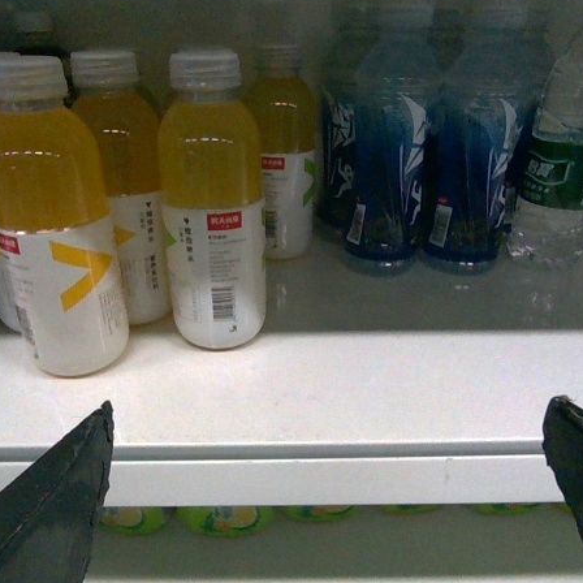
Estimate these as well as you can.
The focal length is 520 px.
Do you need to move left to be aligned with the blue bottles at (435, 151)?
No.
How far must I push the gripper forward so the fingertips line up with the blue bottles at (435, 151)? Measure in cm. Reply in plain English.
Around 36.8 cm to go.
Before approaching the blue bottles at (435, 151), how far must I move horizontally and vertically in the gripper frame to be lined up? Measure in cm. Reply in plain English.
Go 11.9 cm right and 4.2 cm down.
